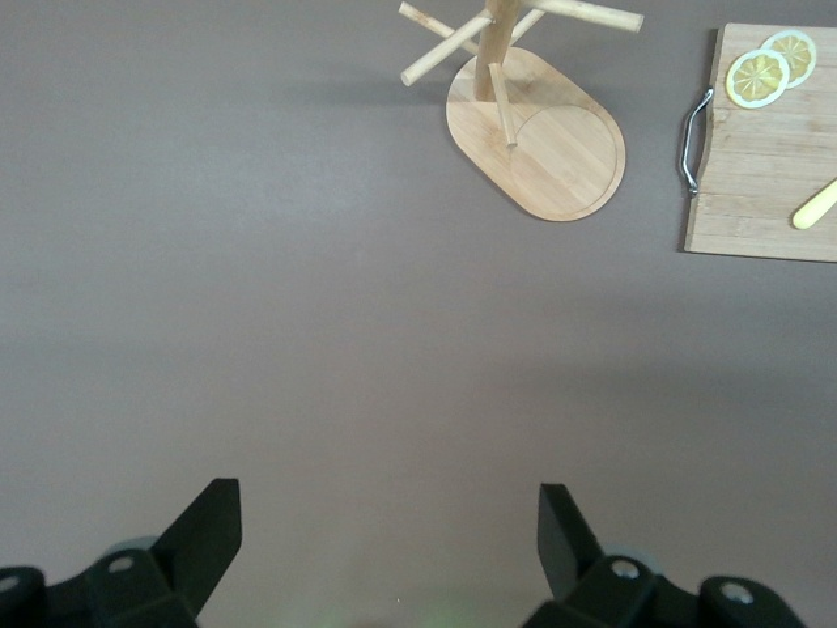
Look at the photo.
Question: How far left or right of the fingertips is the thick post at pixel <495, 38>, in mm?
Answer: right: 65mm

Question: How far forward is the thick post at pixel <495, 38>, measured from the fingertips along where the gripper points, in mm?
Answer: about 245mm

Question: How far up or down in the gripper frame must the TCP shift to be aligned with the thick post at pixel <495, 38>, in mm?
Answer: up: 257mm

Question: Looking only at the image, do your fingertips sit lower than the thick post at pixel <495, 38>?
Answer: yes

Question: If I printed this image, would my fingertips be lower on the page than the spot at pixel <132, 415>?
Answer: yes

